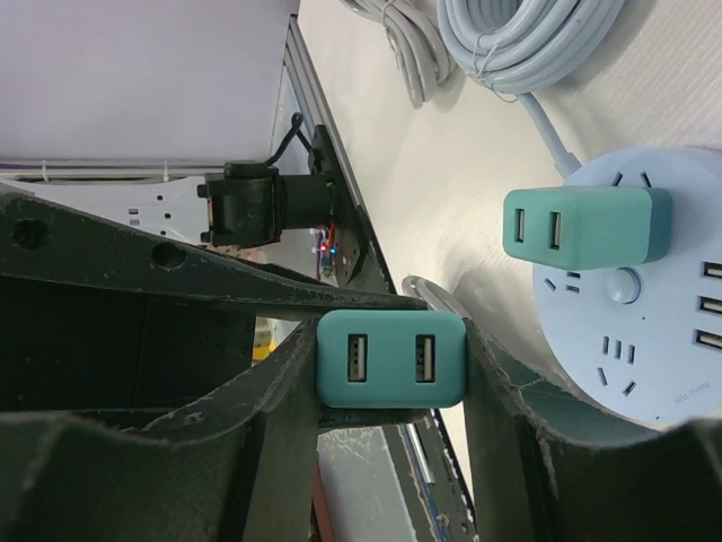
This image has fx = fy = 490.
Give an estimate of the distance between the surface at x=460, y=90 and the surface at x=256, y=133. 23.9 in.
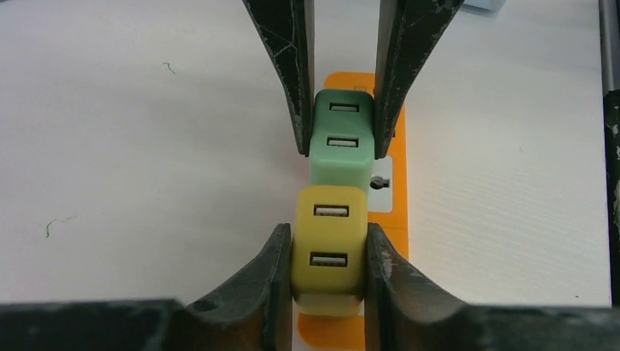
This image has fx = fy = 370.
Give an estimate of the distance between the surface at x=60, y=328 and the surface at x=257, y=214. 7.2 in.
